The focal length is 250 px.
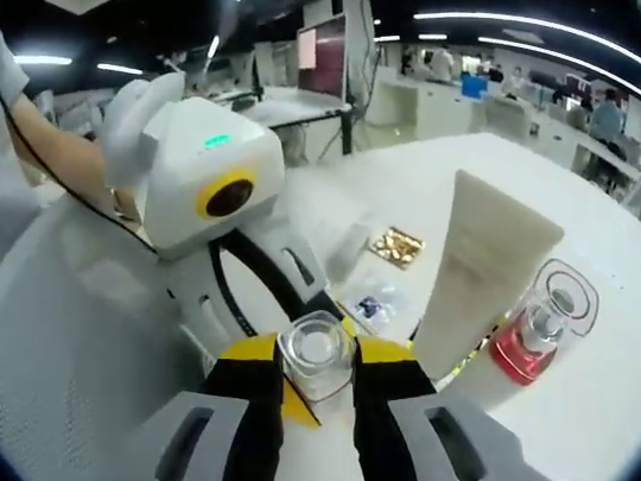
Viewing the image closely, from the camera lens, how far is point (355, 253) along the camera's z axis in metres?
0.308

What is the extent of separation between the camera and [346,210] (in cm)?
43.0

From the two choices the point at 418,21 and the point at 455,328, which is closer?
the point at 455,328

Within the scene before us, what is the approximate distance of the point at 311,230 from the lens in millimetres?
392

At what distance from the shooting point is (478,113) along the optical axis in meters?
1.796

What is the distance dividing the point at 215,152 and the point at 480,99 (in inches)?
112.42

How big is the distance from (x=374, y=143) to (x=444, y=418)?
10.050 ft

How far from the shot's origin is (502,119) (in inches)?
53.32

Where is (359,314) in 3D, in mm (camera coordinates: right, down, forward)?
(42, 80, 264)

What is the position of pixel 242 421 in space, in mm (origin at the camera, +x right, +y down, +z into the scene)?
(-20, 46, 50)

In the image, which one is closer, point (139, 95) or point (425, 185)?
point (139, 95)

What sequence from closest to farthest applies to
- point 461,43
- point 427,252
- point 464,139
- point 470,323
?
point 470,323, point 427,252, point 464,139, point 461,43

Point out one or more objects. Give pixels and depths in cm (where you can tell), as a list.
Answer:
- red-collared pump bottle [543,333]
- gold packet [398,245]: 34.7 cm
- cream tube [486,255]: 10.3 cm
- clear-capped bottle [315,355]
- table [608,381]

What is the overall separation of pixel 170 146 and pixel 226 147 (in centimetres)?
2.2

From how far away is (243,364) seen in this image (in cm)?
8.1

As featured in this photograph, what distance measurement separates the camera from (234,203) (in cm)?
10.3

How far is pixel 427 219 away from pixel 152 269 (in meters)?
0.418

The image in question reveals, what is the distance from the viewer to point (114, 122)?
0.066m
